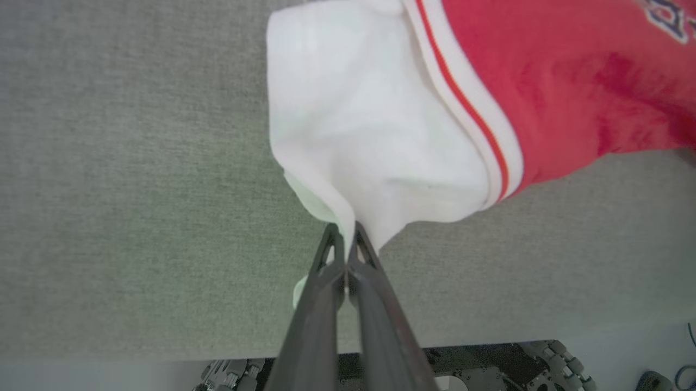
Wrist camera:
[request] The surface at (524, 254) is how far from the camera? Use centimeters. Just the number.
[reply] 14.7
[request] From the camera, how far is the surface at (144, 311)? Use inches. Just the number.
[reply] 4.6
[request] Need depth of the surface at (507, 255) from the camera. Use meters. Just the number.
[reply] 0.145
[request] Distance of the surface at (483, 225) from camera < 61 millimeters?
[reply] no
